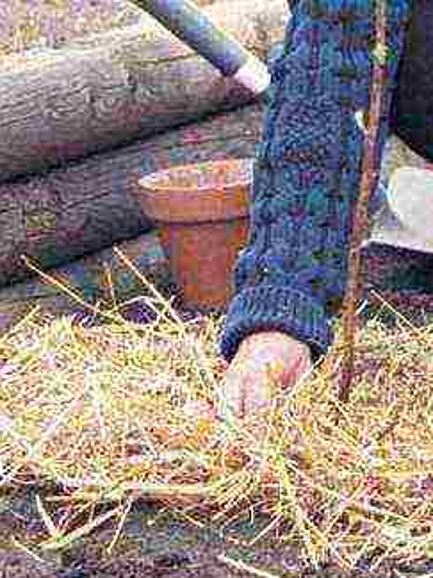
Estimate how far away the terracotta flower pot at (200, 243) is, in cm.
316.0
